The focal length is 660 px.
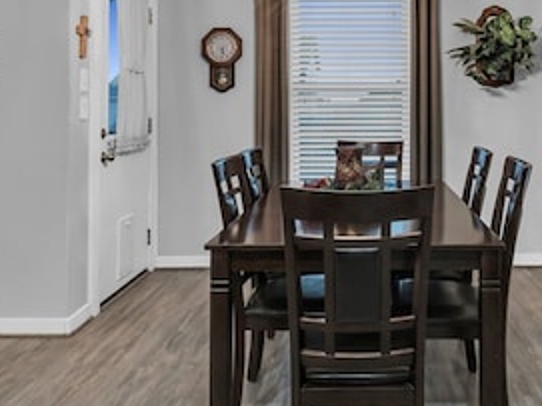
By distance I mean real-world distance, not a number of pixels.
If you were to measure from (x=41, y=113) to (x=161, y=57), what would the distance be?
1.58m

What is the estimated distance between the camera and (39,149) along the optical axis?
3814mm

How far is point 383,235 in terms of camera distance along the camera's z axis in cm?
183

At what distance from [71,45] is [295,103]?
75.1 inches

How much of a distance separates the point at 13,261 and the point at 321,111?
7.82ft

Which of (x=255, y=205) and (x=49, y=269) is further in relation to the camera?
(x=49, y=269)

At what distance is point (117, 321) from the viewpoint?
4.14 metres

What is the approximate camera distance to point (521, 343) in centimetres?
339

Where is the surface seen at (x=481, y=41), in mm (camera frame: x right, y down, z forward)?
(1519, -1173, 4525)

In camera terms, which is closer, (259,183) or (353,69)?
(259,183)

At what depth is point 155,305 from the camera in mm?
4429

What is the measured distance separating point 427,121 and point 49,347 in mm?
2846

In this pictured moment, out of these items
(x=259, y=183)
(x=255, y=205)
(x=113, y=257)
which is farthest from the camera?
(x=113, y=257)

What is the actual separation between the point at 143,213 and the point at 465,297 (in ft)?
10.3

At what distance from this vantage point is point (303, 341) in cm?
209

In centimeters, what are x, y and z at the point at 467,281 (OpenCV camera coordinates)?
(85, 34, 281)

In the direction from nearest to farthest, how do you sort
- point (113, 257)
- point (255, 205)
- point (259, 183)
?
1. point (255, 205)
2. point (259, 183)
3. point (113, 257)

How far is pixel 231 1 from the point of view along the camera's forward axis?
5.06 metres

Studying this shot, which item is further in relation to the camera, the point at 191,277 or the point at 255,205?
the point at 191,277

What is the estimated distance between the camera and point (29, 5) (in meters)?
3.72

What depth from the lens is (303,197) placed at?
1.80 m

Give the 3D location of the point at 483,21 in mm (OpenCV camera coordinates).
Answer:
(1591, -1369, 4679)

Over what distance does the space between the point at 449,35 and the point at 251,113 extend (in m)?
1.65
